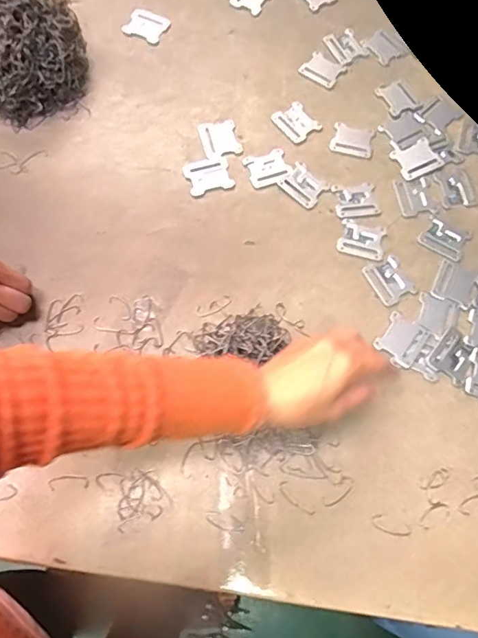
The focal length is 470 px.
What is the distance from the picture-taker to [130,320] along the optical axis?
499 mm

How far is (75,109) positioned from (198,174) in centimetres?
18.9

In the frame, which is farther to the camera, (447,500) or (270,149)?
(270,149)

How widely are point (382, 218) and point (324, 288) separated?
11.7 centimetres

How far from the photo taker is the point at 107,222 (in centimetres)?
54.1

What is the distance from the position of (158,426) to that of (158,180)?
34.5cm

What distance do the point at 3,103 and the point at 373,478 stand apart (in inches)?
23.44

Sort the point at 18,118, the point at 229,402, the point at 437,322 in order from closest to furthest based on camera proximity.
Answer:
the point at 229,402 → the point at 437,322 → the point at 18,118

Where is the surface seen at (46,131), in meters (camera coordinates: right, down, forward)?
(-0.241, -0.234, 0.593)

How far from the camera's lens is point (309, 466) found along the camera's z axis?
1.487 feet

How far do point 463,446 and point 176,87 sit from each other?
0.55m

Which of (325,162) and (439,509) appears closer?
(439,509)

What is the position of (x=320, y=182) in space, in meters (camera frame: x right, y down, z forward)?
(0.096, -0.162, 0.579)

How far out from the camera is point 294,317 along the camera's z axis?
1.677ft

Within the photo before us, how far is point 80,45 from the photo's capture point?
60.6cm

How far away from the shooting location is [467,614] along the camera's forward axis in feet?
1.36

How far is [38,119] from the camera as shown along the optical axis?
0.59 metres

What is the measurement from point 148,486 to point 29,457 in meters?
0.17

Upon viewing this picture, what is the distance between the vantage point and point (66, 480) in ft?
1.42

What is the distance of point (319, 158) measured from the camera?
1.953 feet

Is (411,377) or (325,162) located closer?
(411,377)

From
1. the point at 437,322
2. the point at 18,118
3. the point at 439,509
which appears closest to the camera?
the point at 439,509

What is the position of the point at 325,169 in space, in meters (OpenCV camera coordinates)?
(0.104, -0.179, 0.588)
